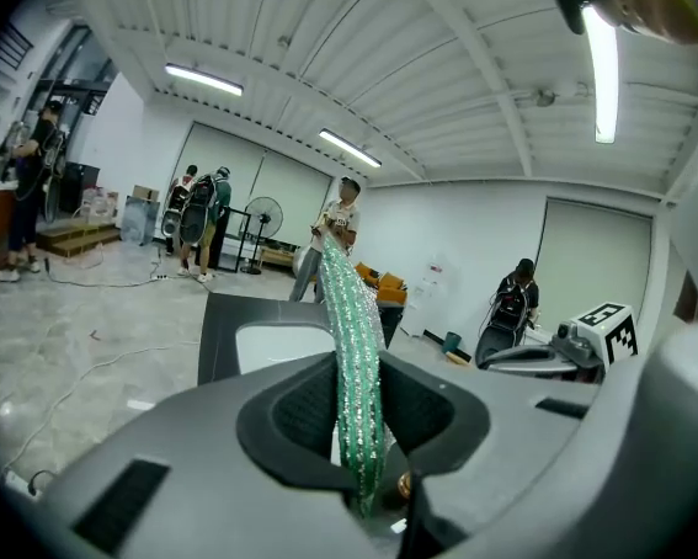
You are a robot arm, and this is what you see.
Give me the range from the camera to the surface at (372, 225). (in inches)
172.3 in
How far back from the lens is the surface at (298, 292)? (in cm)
234.4 cm
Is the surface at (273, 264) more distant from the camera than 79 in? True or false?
true
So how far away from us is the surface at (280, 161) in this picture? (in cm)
354.8 cm
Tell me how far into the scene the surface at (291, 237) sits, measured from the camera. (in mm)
4285 mm
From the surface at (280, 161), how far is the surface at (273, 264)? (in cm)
231.8 cm
